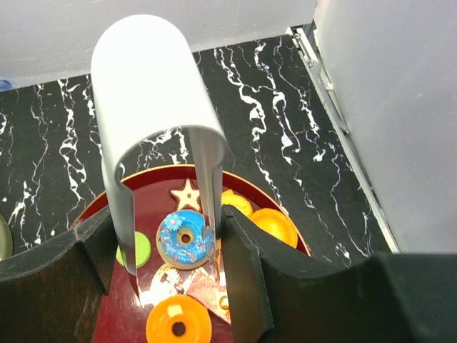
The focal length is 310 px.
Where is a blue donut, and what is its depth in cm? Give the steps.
Pixel: (185, 253)
Opposite edges: (185, 210), (185, 268)
Size in pixels = 268 - 210 = 58 px
Actual size ~ 6.6 cm
Distance = focal length * actual size / size in pixels = 310 * 6.6 / 58 = 35.3 cm
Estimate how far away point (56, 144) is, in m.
0.457
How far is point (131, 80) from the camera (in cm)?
9.5
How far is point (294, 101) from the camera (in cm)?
46.3
